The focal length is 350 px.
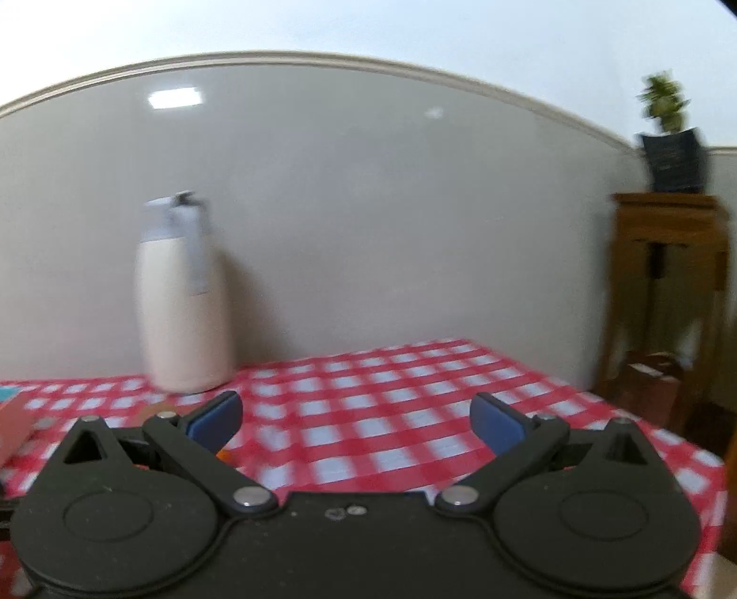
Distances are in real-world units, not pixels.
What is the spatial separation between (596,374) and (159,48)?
134.4cm

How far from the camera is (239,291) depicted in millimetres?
541

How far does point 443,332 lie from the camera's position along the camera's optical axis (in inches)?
26.56

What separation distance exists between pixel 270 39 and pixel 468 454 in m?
0.705

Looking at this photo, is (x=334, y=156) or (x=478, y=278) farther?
(x=478, y=278)

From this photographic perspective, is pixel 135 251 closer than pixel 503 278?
Yes

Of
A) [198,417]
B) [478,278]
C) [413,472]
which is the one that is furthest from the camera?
[478,278]

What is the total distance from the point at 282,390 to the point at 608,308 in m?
0.781

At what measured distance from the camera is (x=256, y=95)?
50.1cm

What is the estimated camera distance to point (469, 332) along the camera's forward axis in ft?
2.284

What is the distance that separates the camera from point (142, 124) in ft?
1.454

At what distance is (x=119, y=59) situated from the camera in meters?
0.406

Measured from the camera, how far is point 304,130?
537 millimetres

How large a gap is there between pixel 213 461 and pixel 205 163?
1.799ft

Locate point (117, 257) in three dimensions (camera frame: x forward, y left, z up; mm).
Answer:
(464, 406, 72)

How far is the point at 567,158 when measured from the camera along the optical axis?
73.9 centimetres

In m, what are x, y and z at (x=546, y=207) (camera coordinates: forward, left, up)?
(0.728, -0.414, 0.218)

